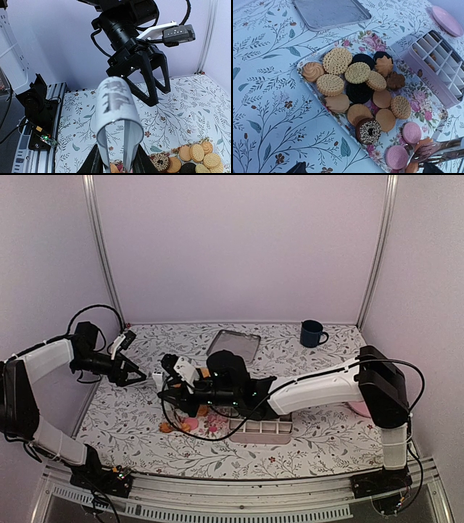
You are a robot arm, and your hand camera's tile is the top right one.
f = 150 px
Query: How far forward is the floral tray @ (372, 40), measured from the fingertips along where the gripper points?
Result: roughly 31.6 cm
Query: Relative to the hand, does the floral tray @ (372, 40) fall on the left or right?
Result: right
